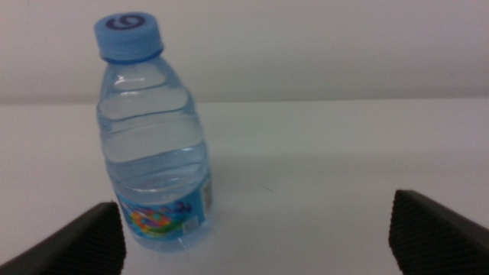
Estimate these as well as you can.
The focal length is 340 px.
Along the approach axis only, how far from the fingertips to the bottle at pixel (147, 100)? Answer: 7.5 cm
Which way should I jog the tool to line it up with the bottle at pixel (147, 100), left or right? Answer: left
